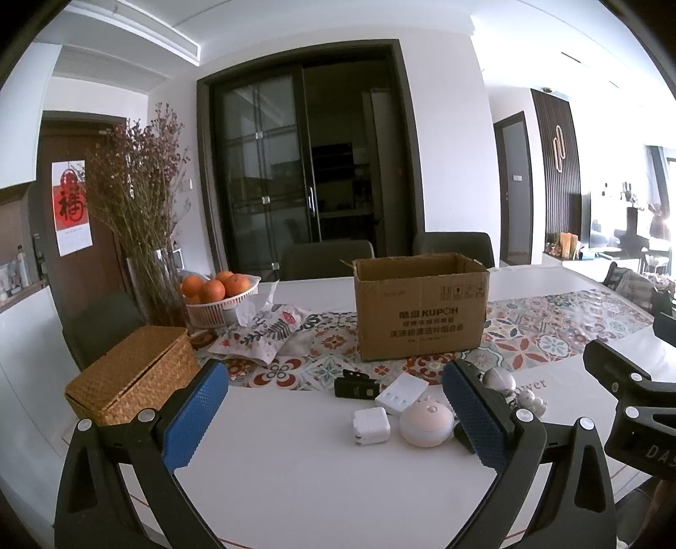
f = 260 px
Seen from the camera, the surface at (377, 245) lies further off than the surface at (493, 199) by about 0.47m.
Along the camera's viewing axis, the surface at (142, 205) is 0.42m out.
Behind the surface at (481, 166), at a greater camera distance, sits the surface at (256, 183), by 0.31m.
Between the surface at (395, 210) and the surface at (405, 396), the greater distance from the camera belongs to the surface at (395, 210).
